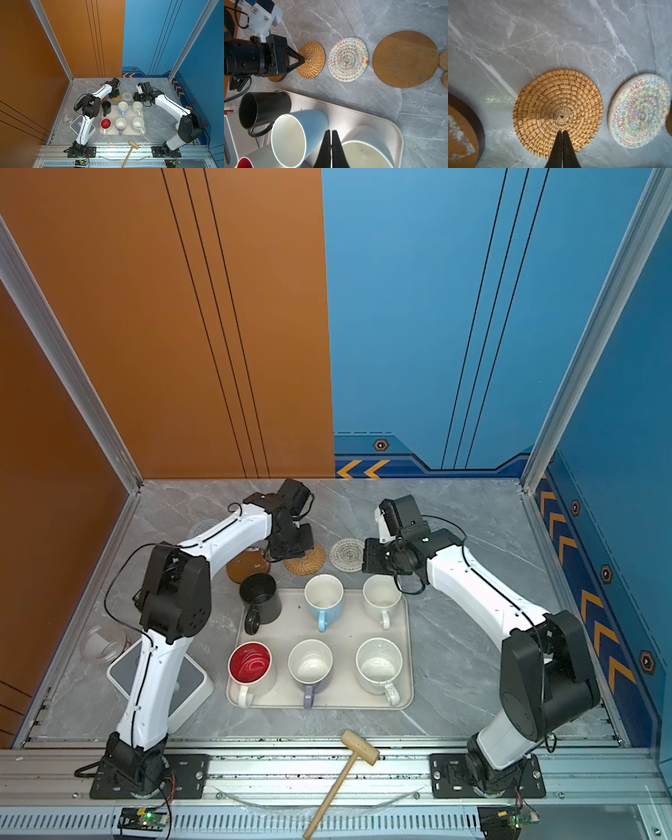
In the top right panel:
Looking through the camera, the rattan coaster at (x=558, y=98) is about 10.7 centimetres away.
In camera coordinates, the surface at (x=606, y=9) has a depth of 10.0 centimetres.
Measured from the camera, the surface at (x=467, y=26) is 8.3 centimetres away.
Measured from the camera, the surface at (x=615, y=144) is 14.5 centimetres away.
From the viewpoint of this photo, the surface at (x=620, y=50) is 11.3 centimetres away.
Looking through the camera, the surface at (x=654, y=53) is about 12.3 centimetres away.
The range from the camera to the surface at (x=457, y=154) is 9.4 centimetres.
